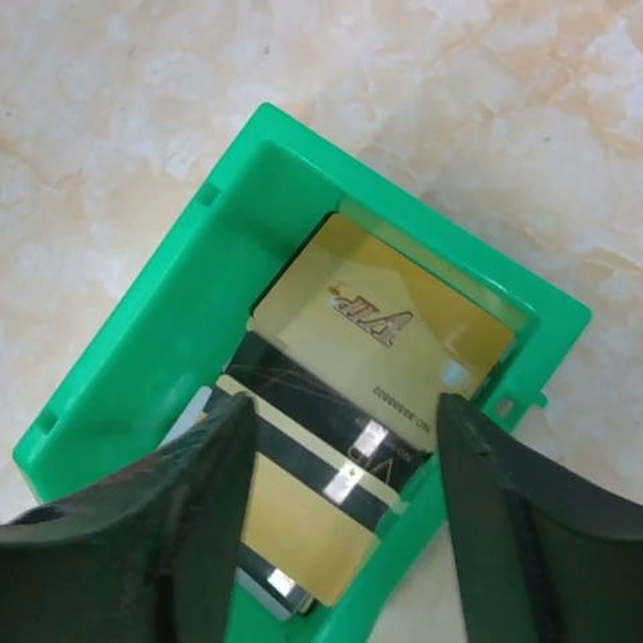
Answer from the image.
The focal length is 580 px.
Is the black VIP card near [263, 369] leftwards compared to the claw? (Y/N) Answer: Y
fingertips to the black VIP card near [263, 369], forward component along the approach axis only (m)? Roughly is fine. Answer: 0.05 m
